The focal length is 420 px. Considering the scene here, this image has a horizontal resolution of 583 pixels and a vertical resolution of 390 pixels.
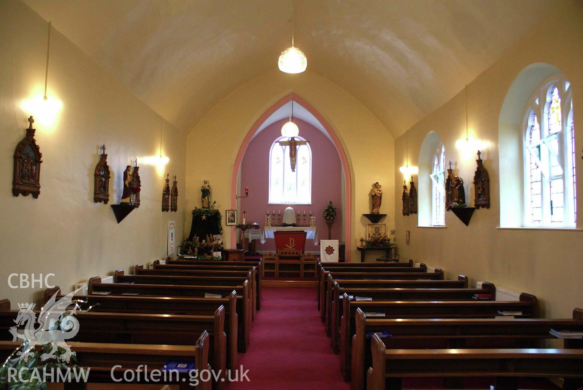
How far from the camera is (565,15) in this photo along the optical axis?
3.96 meters

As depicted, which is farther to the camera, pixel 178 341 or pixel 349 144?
pixel 349 144

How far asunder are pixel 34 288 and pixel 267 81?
7157 millimetres

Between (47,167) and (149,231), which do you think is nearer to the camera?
(47,167)

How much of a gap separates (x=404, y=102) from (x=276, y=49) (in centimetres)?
288

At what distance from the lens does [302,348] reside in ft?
16.4

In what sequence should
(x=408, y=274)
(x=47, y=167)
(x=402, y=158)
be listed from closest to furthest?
(x=47, y=167) < (x=408, y=274) < (x=402, y=158)

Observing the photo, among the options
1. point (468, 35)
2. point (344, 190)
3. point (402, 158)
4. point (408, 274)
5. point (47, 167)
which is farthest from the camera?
point (344, 190)

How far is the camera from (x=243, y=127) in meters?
10.1

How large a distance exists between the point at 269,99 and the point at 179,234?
3777mm

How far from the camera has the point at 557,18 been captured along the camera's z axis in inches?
161

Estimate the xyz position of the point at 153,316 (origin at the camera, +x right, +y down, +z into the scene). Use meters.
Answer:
(-1.12, 0.99, 3.41)

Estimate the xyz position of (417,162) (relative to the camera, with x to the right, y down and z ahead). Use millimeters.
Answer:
(2504, -642, 8398)

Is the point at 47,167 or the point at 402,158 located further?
the point at 402,158

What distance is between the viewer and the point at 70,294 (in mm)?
4371

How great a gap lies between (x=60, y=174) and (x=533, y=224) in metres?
5.51

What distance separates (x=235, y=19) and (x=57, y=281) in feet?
15.6

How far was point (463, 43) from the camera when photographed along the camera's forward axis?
5496 mm

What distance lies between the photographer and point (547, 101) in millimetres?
4801

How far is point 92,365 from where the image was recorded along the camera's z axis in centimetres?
262

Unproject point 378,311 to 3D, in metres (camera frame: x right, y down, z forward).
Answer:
(0.86, 1.15, 4.16)

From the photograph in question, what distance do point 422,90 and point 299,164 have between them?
345 inches

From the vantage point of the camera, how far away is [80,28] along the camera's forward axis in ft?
15.8
